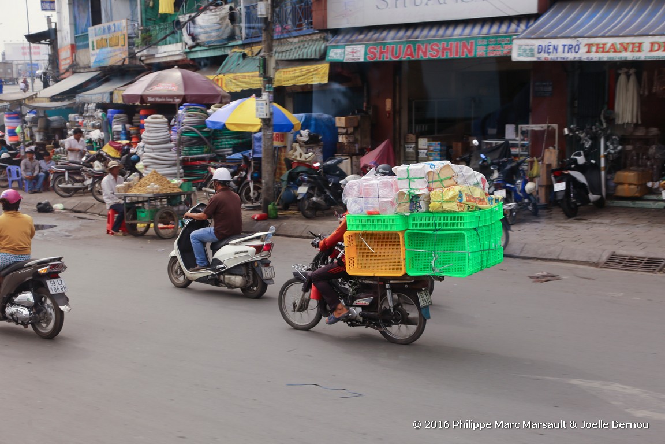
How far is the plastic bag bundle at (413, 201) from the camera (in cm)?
565.6
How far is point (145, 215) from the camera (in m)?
12.961
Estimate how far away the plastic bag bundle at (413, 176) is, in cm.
568.0
